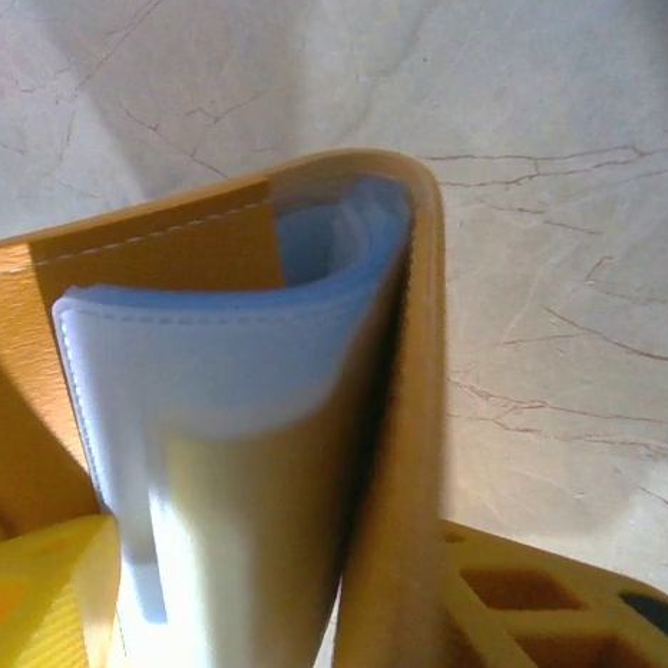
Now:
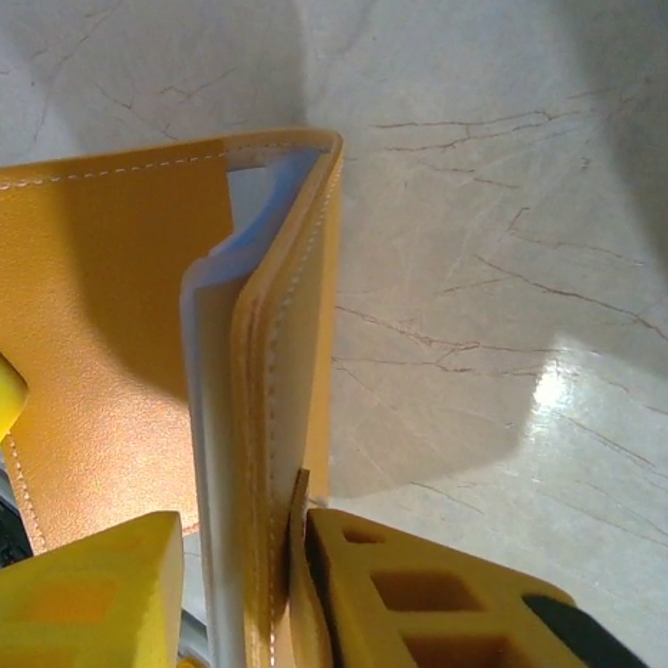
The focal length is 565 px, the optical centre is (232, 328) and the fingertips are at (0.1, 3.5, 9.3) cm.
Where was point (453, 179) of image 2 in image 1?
[518, 221]
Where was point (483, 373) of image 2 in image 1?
[551, 436]
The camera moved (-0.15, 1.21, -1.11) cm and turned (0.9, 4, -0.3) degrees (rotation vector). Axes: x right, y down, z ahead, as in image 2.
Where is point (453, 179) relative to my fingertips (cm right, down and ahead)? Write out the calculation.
Match in image 1: (518, 221)
Lens distortion: small
Corrected for the turn = (518, 221) rotated by (-0.9, -4, 0.3) degrees = (470, 235)
Disparity in y = 235 - 179 = 56 px
Pixels from centre = 235 - 328 = -93 px
Depth = (focal length · move down - pixels from centre · move ahead) / disparity = (565 · 1.21 - (-93) · (-1.11)) / 56 = (683.65 - 103.23) / 56 = 580.42 / 56 = 10.4 cm
Right of the camera = (x - centre x) · depth / focal length = (453 - 232) · 10.4 / 565 = 4.1 cm
Down from the camera = (y - centre y) · depth / focal length = (179 - 328) · 10.4 / 565 = -2.7 cm
From the fingertips = (right, down, depth) - fingertips = (4.1, -2.7, 10.4) - (0.1, 3.5, 9.3) = (4.0, -6.2, 1.1) cm
Between the fingers? no
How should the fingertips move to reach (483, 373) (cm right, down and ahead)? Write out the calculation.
Match in image 1: (551, 436)
Lens distortion: small
Corrected for the turn = (551, 436) rotated by (-0.9, -4, 0.3) degrees = (501, 443)
Disparity in y = 443 - 373 = 70 px
Pixels from centre = 443 - 328 = 115 px
Depth = (focal length · move down - pixels from centre · move ahead) / disparity = (565 · 1.21 - 115 · (-1.11)) / 70 = (683.65 - (-127.65)) / 70 = 811.3 / 70 = 11.6 cm
Right of the camera = (x - centre x) · depth / focal length = (483 - 232) · 11.6 / 565 = 5.2 cm
Down from the camera = (y - centre y) · depth / focal length = (373 - 328) · 11.6 / 565 = 0.9 cm
From the fingertips = (right, down, depth) - fingertips = (5.2, 0.9, 11.6) - (0.1, 3.5, 9.3) = (5.1, -2.6, 2.3) cm
Between the fingers? no
